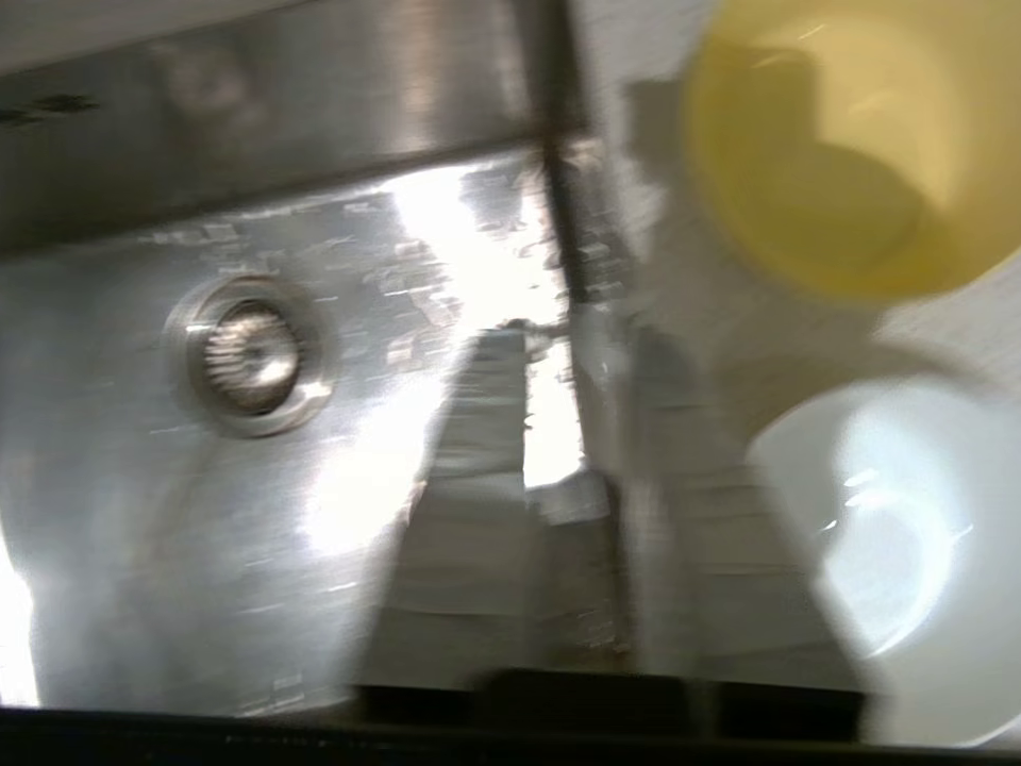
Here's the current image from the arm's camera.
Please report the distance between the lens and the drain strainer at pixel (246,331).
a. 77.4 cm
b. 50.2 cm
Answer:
b
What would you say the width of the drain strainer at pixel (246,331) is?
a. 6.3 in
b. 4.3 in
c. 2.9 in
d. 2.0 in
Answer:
b
